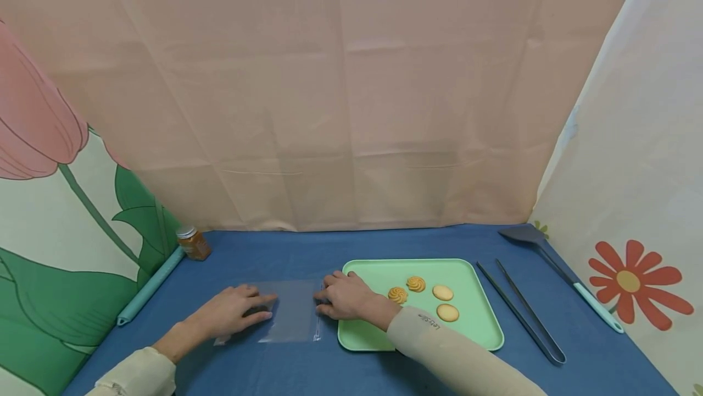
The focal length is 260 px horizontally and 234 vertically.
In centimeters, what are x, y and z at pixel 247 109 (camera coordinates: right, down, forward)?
(-21.4, -19.3, 51.5)

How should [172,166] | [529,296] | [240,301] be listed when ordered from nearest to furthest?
[240,301] → [529,296] → [172,166]

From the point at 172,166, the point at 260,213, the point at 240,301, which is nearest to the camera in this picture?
the point at 240,301

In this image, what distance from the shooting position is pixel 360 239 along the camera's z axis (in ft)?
2.427

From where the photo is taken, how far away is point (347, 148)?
22.54 inches

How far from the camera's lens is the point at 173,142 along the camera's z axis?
571mm

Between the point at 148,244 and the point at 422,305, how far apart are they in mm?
674

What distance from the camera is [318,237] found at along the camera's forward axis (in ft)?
2.468

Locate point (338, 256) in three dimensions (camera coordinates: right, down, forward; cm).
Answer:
(-4.5, 16.8, 67.5)

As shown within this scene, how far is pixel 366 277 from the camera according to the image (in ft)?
1.943

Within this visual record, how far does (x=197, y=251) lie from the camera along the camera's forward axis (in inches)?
26.50

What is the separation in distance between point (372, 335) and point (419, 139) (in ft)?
1.456

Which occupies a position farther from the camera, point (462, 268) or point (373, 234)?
point (373, 234)

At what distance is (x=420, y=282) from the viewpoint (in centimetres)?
58.9

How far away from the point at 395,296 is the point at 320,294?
0.161 meters

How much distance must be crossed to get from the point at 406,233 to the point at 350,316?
35.6cm

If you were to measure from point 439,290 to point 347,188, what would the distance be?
33.5 centimetres

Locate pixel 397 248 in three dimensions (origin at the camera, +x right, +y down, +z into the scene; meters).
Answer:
(0.110, 0.150, 0.695)

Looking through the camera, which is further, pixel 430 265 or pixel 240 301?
pixel 430 265

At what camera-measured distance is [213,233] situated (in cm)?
77.5

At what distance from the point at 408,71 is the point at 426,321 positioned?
1.526 feet

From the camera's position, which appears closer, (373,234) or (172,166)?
(172,166)

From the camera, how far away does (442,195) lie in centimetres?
67.1
